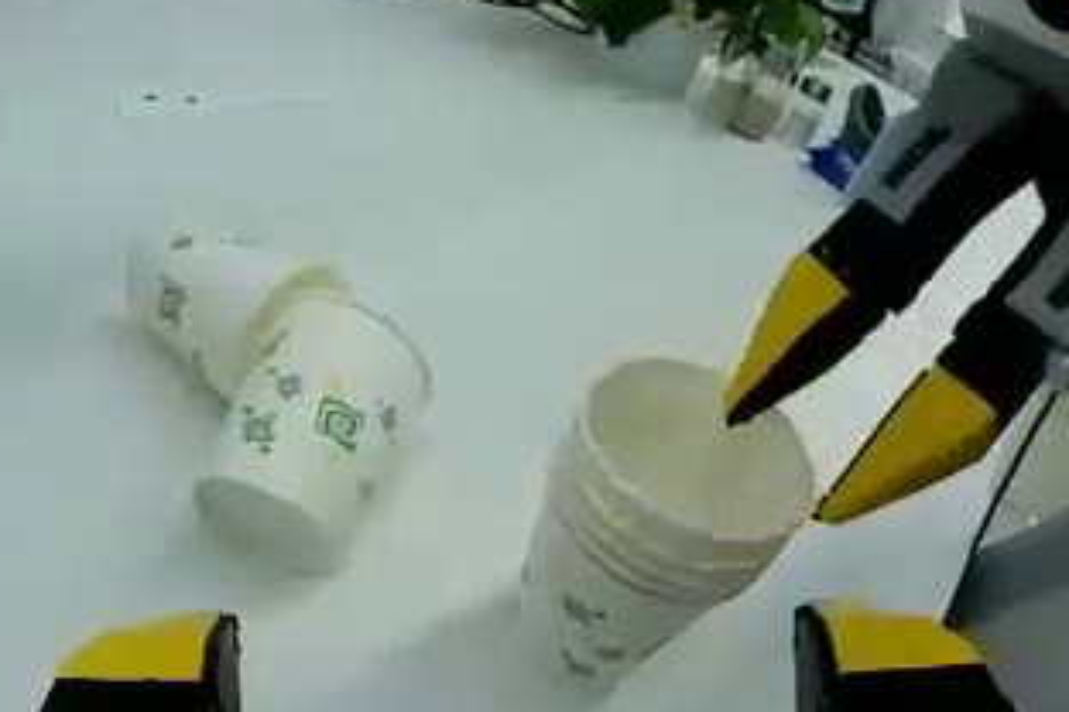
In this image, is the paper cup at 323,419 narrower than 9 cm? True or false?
True.
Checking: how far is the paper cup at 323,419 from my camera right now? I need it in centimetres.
23.7
